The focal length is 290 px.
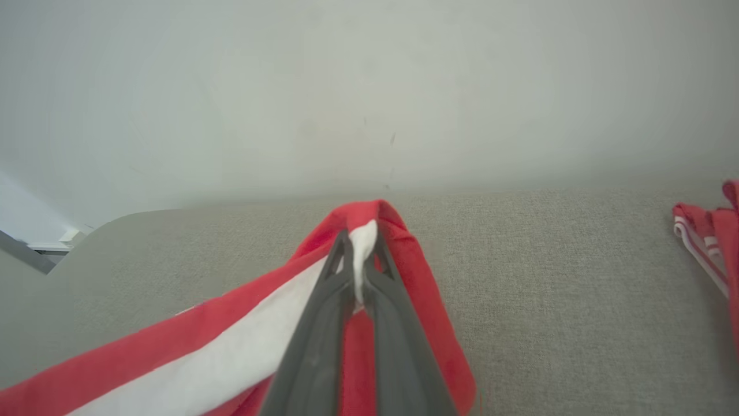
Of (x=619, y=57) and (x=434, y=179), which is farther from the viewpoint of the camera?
(x=434, y=179)

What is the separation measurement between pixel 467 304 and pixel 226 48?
1.365ft

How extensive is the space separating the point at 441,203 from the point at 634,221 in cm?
16.0

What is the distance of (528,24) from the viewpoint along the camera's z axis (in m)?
0.276

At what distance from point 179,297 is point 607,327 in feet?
1.232

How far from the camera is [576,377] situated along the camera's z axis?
0.516 ft

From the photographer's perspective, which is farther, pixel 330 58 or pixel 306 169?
pixel 306 169

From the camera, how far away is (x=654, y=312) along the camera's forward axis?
168 millimetres

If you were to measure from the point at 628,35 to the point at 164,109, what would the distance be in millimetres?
616

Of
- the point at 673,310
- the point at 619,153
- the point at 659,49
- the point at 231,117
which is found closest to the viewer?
the point at 673,310

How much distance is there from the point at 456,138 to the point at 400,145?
0.252 ft

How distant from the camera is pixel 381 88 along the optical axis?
1.163 feet

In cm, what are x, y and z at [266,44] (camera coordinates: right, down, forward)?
(-12.9, -22.9, 34.5)

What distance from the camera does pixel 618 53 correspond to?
275 millimetres

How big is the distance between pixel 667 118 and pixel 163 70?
2.144 feet

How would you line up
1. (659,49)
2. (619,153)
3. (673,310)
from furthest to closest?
(619,153)
(659,49)
(673,310)

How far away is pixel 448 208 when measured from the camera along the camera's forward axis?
0.291 meters

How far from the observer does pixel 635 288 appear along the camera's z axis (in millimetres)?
182

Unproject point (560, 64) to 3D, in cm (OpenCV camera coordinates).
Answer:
(20.3, -17.6, 29.4)

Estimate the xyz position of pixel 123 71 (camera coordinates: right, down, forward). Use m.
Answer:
(-0.376, -0.241, 0.413)

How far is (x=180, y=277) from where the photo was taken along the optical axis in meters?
0.329

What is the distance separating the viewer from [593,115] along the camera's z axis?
0.322 metres
